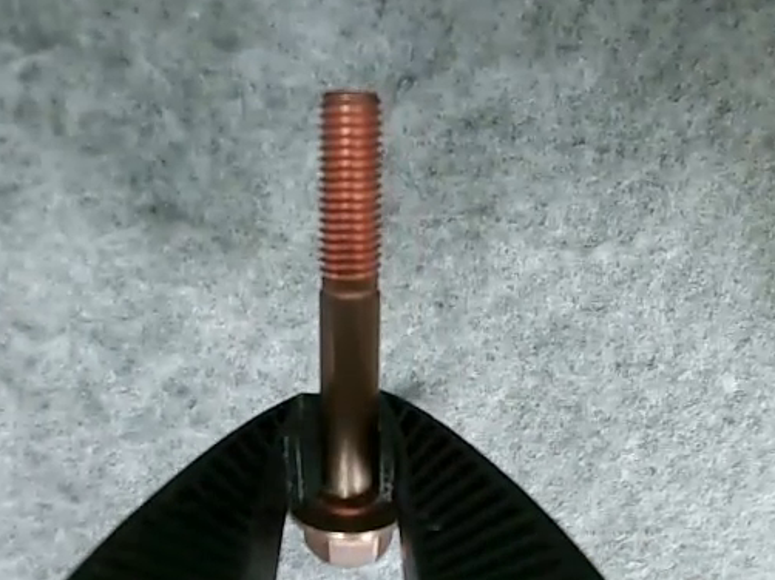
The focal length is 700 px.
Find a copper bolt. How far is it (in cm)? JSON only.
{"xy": [351, 114], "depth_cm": 10.4}
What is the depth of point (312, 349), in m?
0.172
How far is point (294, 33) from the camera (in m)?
0.141
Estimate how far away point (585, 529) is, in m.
0.214
